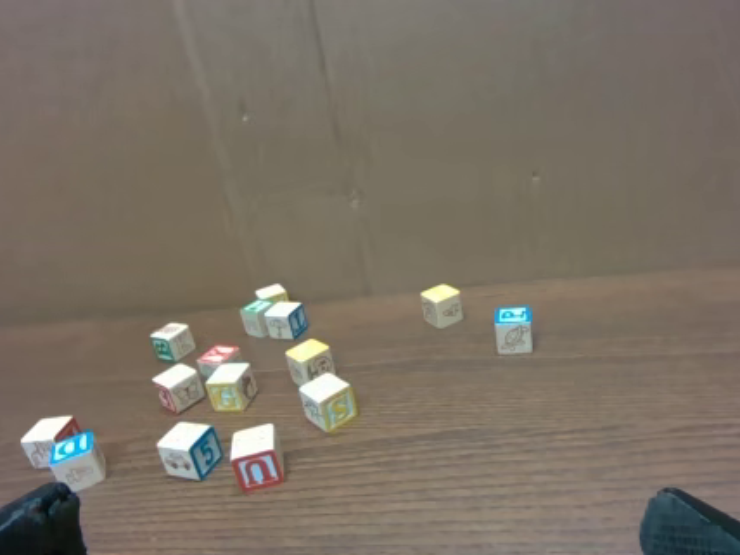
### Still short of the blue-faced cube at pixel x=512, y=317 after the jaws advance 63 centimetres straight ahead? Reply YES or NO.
NO

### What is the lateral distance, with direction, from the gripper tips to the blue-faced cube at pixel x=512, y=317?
11.4 centimetres right

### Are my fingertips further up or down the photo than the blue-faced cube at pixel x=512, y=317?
down

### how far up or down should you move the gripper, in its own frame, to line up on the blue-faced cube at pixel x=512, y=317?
13.3 centimetres down

